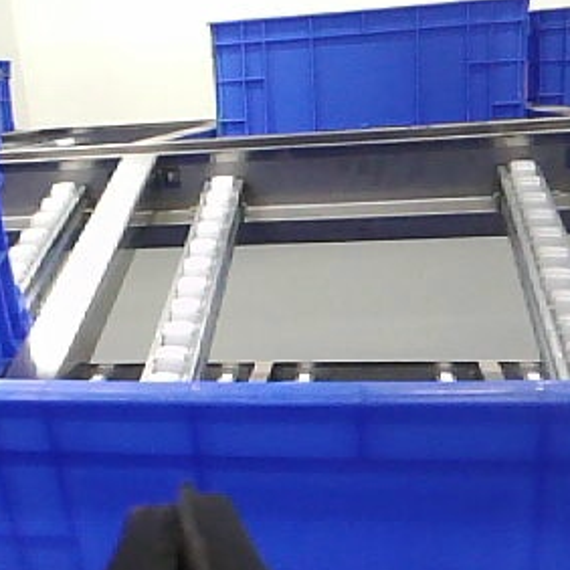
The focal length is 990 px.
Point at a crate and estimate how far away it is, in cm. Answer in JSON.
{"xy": [435, 63], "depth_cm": 120.4}
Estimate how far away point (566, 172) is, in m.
0.923
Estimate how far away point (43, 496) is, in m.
0.444
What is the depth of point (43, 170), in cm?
101.7
